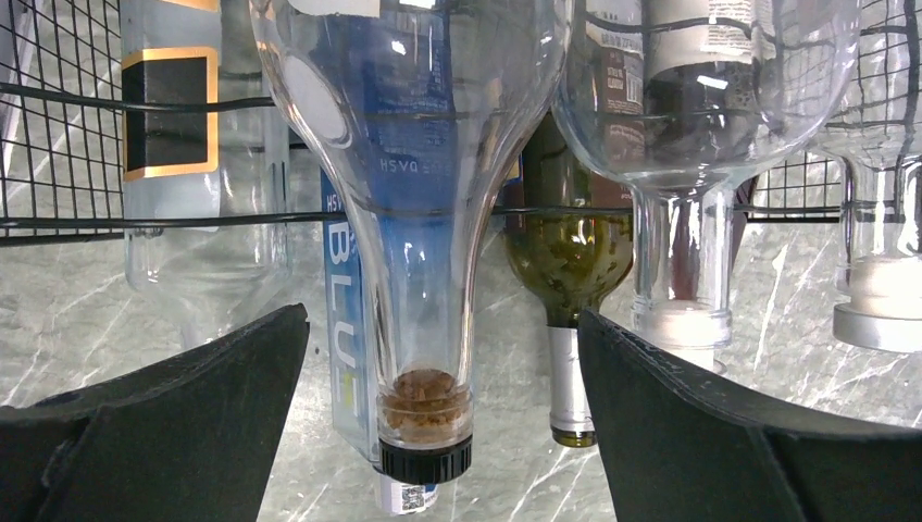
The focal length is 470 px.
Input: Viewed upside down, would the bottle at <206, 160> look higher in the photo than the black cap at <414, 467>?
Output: No
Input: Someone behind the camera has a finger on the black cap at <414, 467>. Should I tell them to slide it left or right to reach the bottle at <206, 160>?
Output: Left
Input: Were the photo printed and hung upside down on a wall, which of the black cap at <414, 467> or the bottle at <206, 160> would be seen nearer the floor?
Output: The bottle
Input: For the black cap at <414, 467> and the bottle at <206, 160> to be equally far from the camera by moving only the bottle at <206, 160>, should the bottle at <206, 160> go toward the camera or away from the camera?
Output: Toward the camera
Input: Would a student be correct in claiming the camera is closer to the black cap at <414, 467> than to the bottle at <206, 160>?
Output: Yes
